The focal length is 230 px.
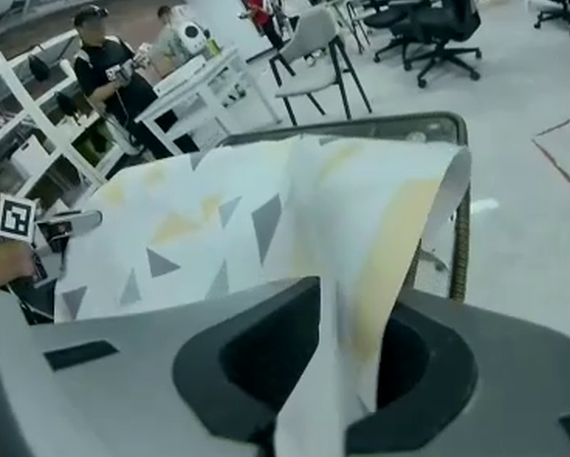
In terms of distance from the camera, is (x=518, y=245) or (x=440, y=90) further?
(x=440, y=90)

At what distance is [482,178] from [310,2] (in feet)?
8.74

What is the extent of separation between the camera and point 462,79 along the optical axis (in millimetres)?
1106

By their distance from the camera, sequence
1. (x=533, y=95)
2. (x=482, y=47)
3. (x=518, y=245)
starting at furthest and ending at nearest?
(x=482, y=47) → (x=533, y=95) → (x=518, y=245)

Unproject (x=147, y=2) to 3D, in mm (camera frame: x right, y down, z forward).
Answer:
(-2740, -3767, 2766)

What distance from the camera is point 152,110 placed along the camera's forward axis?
46.91 inches

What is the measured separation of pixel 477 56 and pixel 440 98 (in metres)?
0.67

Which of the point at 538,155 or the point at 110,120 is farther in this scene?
the point at 110,120

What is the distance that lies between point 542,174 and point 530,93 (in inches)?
26.81

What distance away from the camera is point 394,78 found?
1500 millimetres

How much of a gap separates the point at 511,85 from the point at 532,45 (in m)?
0.78

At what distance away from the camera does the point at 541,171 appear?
2.072 ft

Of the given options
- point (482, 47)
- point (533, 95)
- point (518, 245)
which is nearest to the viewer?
point (518, 245)

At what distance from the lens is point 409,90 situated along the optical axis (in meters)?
1.33

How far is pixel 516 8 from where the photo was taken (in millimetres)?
1125

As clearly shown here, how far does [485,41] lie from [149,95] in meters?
2.83

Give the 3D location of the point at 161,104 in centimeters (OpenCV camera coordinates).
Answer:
(-72.3, -65.0, 115.3)

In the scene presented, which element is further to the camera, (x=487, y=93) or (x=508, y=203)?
(x=487, y=93)

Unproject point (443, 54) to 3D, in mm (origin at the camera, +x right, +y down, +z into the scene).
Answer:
(1113, -1189, 1107)

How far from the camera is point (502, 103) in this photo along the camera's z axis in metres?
0.86

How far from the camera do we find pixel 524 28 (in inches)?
37.72

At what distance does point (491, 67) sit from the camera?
1010mm

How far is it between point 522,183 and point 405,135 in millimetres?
900
